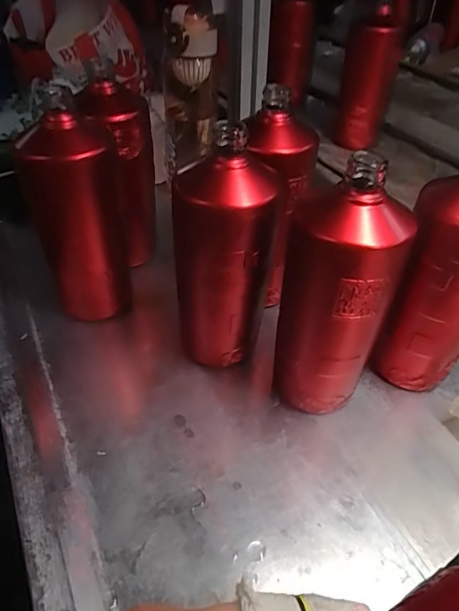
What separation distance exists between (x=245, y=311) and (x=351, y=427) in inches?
5.39

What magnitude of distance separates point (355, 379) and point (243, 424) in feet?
0.34

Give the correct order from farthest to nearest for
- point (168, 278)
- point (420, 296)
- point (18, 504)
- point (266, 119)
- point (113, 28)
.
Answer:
point (113, 28) > point (168, 278) > point (266, 119) > point (420, 296) > point (18, 504)

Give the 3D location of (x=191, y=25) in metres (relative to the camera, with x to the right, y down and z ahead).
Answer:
(-0.052, -0.379, 0.611)

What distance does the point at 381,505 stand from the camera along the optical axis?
0.34 m

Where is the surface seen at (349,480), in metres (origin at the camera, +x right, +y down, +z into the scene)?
(0.094, 0.137, 0.354)

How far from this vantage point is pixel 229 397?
0.41 m

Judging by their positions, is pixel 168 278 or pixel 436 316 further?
pixel 168 278

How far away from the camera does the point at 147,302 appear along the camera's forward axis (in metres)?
0.51

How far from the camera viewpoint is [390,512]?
338mm

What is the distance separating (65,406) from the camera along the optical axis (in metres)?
0.39

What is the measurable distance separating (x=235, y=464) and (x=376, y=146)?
2.197 feet

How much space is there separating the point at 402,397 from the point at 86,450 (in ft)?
0.93

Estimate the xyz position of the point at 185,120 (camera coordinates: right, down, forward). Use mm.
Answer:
(-69, -288, 705)

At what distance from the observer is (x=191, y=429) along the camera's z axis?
0.38 meters

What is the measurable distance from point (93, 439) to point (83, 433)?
1.1 centimetres

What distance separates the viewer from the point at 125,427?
385mm

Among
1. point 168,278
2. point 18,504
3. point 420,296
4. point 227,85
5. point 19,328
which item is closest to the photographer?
point 18,504

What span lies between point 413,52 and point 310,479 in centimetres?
142.8

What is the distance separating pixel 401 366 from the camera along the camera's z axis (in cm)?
40.9

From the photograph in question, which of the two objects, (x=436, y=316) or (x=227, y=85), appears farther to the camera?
(x=227, y=85)

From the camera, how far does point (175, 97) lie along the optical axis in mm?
709

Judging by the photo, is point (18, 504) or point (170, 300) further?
point (170, 300)
